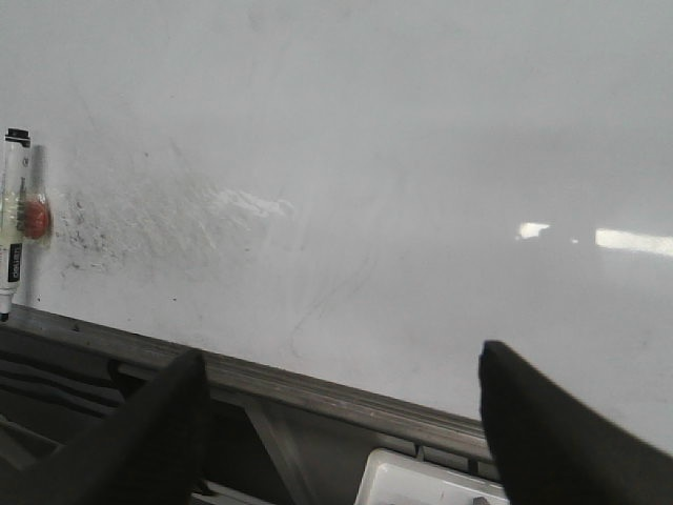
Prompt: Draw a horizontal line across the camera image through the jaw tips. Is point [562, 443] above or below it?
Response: Below

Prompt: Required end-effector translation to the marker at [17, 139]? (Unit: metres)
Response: Left 0.225 meters / up 0.010 meters / forward 0.274 meters

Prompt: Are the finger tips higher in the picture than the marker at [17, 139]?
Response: No

